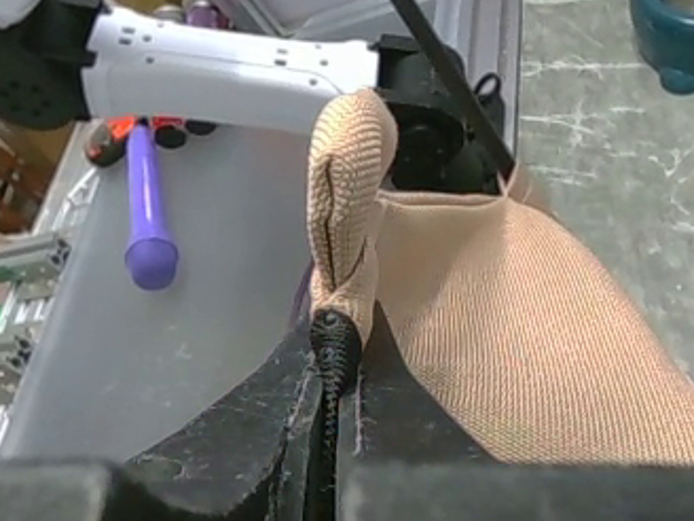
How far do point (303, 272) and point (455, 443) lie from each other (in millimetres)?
637

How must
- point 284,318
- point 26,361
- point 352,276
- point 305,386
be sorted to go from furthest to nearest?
point 26,361, point 284,318, point 352,276, point 305,386

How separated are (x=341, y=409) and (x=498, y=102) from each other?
635 mm

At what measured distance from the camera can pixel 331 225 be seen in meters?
0.120

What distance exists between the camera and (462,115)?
1.850 ft

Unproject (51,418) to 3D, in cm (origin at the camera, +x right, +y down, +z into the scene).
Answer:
(-27.2, 14.5, 78.6)

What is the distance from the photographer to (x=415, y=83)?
1.861ft

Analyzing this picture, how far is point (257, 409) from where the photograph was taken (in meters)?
0.094

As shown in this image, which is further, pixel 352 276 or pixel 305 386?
pixel 352 276

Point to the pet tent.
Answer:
[532, 318]

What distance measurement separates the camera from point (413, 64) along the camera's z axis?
22.47 inches

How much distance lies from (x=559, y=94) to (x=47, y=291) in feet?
1.861

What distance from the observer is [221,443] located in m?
0.083

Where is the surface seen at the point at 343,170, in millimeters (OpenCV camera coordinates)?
(0, -13, 115)

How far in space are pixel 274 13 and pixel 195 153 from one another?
0.182m

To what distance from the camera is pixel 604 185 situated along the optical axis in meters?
0.612

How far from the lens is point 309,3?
912 mm
